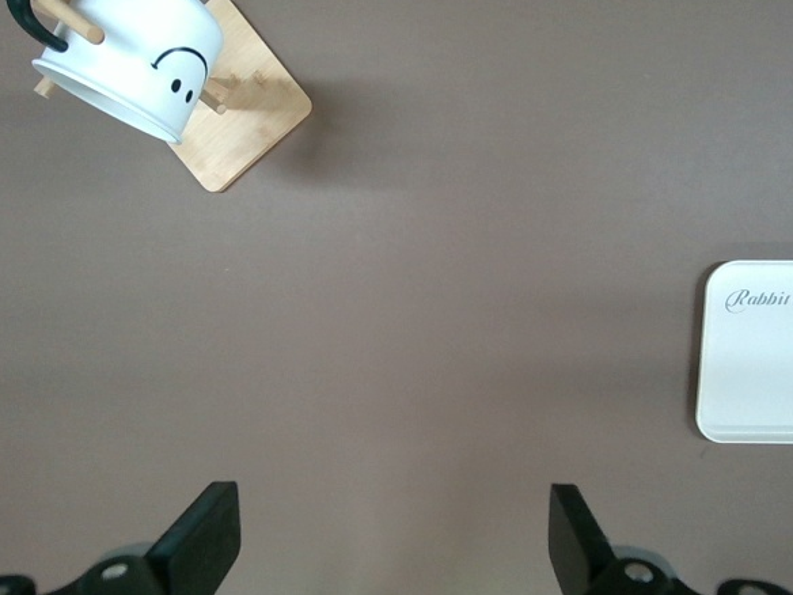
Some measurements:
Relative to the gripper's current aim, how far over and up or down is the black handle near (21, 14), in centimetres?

left: 21.9; up: 21.8

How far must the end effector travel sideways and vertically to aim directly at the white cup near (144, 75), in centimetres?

left: 16.3; up: 19.3

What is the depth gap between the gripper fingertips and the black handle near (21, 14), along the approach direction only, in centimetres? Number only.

15.0

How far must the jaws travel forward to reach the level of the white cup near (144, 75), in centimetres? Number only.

17.1

